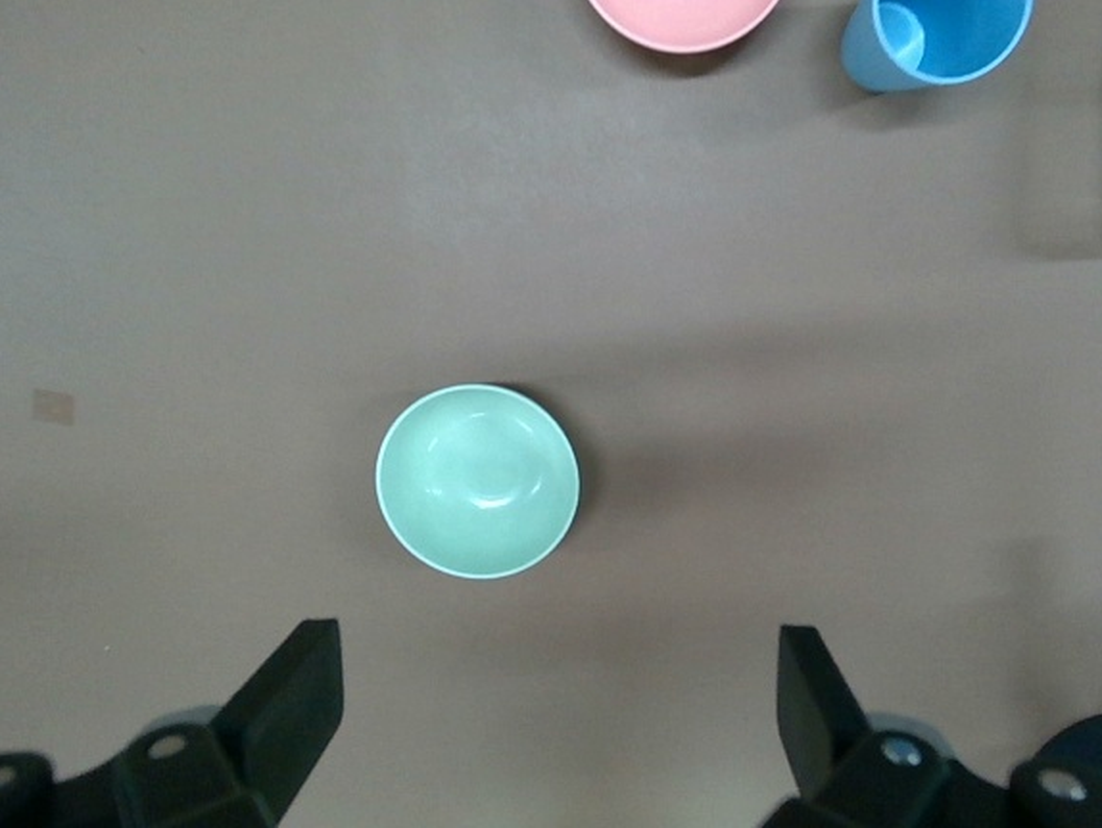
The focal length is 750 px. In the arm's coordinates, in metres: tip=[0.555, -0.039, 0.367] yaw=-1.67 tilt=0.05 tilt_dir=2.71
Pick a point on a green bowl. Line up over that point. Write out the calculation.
Green bowl: at (477, 467)
Where the gripper would land: (603, 368)
Offset right in the image ≈ -0.092 m
Offset up in the image ≈ -0.072 m
Image right, in the arm's axes = (cos(yaw), sin(yaw)) = (cos(-1.67), sin(-1.67)) = (-0.099, -0.995)
Image up, in the arm's axes = (-sin(yaw), cos(yaw)) = (0.995, -0.099)
Move = offset right × image right + offset up × image up = -0.092 × (-0.099, -0.995) + (-0.072) × (0.995, -0.099) = (-0.063, 0.099) m
New position = tip + move = (0.555, -0.039) + (-0.063, 0.099) = (0.492, 0.060) m
Length of the move = √((-0.063)² + 0.099²) = 0.117 m
Lined up before the move (within 0.02 m)? 0.117 ≥ 0.02, so no
